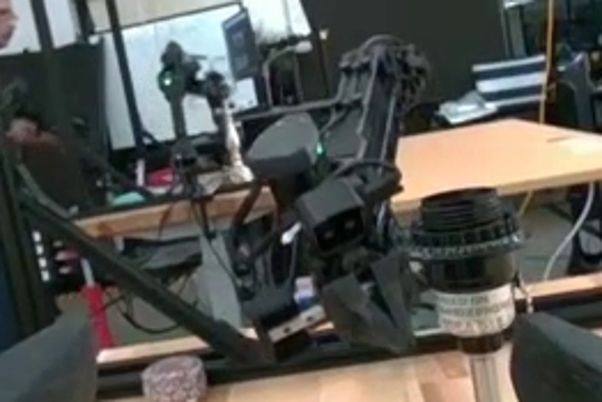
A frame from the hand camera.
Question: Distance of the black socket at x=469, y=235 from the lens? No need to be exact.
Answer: 0.30 m

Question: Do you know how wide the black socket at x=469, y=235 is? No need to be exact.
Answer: 0.04 m

